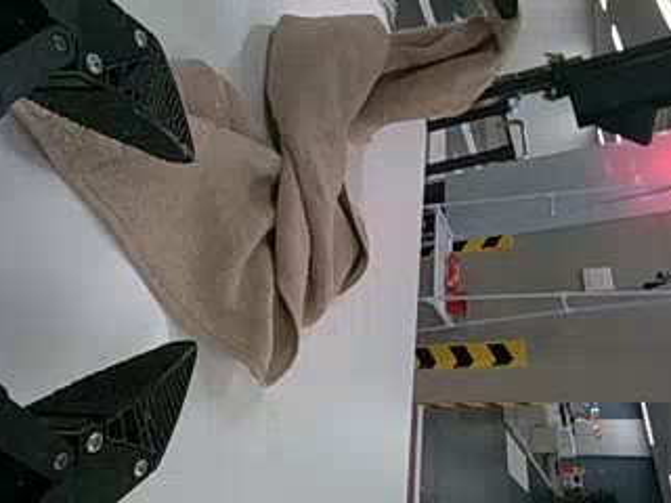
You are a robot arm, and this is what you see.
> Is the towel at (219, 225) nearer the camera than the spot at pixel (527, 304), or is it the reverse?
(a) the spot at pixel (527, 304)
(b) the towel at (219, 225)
(b)
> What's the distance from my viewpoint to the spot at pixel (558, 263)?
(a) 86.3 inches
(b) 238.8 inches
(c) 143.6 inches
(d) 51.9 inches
(a)
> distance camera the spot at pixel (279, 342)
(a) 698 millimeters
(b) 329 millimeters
(b)
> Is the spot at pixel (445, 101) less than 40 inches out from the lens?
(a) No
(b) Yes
(b)
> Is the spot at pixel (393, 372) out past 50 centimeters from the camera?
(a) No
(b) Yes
(b)
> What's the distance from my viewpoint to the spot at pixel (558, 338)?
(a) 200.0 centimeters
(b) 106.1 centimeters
(a)
